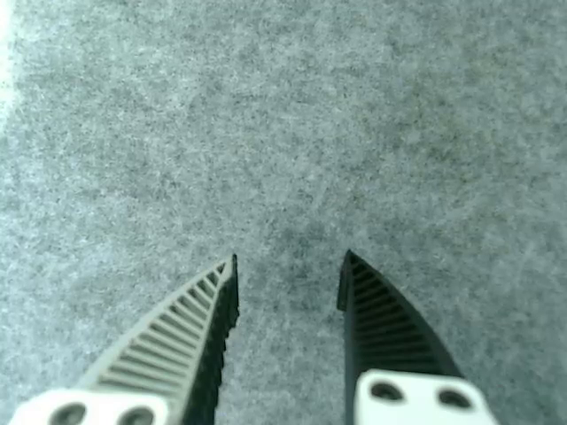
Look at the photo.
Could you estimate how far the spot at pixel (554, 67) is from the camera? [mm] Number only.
173

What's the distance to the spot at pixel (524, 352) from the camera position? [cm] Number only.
16.0

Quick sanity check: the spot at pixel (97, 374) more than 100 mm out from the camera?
no

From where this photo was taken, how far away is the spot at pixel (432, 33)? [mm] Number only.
173

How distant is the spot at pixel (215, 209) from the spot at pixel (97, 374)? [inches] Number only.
3.4

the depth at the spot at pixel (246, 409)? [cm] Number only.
15.4

